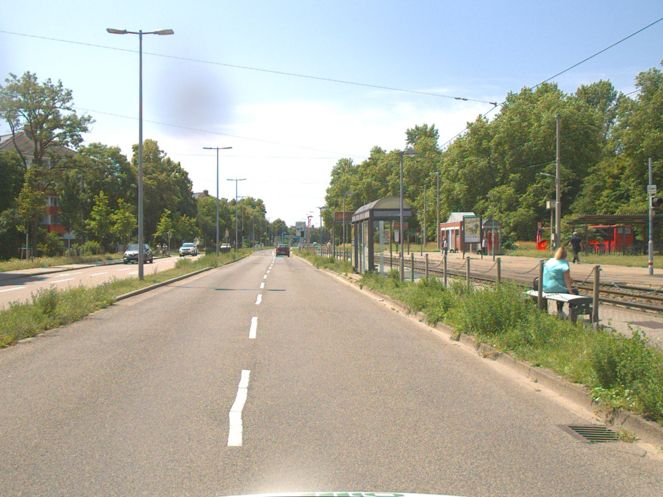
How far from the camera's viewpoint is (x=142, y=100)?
23.7 m

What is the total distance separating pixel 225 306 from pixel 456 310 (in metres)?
6.01

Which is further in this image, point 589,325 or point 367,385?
point 589,325

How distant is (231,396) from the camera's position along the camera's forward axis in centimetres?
672

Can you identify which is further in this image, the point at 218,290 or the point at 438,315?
the point at 218,290

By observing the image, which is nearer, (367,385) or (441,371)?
(367,385)

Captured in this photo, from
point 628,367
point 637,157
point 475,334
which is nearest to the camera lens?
point 628,367

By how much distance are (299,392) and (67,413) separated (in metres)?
2.27

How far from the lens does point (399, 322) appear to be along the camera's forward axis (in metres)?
13.1

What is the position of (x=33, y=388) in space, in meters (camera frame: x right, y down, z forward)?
(-3.14, 1.40, 6.98)

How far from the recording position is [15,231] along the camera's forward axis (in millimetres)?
50245

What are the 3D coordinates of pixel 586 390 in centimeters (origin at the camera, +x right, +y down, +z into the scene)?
(256, 136, 679)

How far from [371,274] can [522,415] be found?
732 inches

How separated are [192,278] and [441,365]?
20240 mm

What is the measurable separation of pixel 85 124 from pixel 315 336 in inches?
2119

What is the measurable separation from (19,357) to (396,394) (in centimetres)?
504

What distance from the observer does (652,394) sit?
5.71 meters

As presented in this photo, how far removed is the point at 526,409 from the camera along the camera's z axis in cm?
638

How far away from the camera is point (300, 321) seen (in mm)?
12980

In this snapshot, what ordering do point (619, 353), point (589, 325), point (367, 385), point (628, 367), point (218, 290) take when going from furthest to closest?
point (218, 290)
point (589, 325)
point (367, 385)
point (619, 353)
point (628, 367)

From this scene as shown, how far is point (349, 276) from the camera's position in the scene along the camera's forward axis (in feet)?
89.2

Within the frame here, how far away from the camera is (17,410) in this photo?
6099 millimetres

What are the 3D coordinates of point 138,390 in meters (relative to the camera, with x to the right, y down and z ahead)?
(-2.00, 1.40, 6.90)
